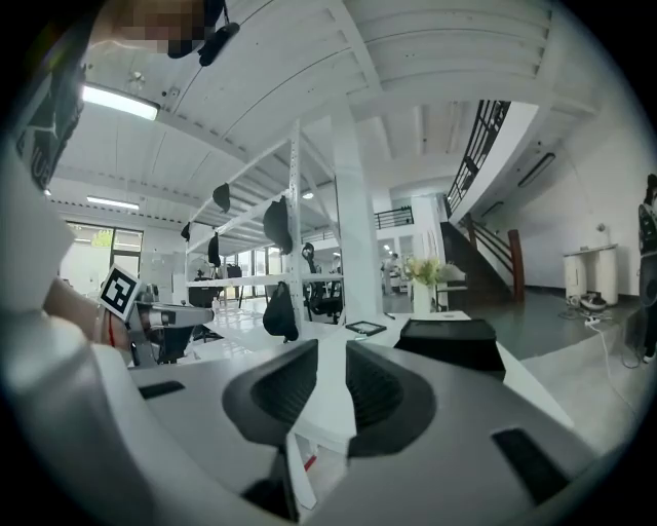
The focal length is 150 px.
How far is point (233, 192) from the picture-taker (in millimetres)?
1235

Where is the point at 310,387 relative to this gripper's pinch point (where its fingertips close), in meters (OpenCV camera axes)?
(-0.007, 0.031, -0.017)

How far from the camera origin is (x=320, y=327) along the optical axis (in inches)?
46.10

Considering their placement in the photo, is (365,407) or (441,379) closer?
(441,379)

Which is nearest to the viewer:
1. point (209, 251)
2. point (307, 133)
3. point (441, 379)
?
point (441, 379)

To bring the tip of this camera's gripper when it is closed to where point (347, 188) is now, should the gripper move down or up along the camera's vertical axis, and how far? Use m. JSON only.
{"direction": "up", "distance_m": 0.617}

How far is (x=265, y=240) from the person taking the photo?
1568 millimetres

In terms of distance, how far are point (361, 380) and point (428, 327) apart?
0.434 metres

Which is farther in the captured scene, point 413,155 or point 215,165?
point 413,155

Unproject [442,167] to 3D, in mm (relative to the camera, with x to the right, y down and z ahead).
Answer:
(4340, -3780, 4665)

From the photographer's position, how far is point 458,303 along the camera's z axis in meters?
2.174

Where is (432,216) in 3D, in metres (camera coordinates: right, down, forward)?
(1.833, -0.885, 2.443)

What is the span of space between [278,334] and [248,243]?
4.363ft

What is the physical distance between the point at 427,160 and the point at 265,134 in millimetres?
6233

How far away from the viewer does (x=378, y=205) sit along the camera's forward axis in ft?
19.981

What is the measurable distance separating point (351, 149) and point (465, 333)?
4.427ft

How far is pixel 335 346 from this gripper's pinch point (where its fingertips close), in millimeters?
463

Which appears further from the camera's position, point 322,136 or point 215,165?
point 215,165

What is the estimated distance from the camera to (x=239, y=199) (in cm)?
138.6

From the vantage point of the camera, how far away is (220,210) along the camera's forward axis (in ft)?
4.903

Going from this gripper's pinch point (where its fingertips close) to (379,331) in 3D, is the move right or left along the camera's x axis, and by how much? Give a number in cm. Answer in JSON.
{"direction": "right", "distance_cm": 20.7}

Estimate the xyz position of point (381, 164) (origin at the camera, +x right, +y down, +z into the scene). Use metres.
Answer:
(2.119, -4.240, 5.717)

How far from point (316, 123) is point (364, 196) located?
115.2cm

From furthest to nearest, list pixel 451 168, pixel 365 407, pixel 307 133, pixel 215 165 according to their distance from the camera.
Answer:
1. pixel 451 168
2. pixel 215 165
3. pixel 307 133
4. pixel 365 407

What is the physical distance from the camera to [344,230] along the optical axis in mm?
1065

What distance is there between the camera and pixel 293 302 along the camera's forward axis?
65.9 centimetres

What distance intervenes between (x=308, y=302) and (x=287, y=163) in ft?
4.666
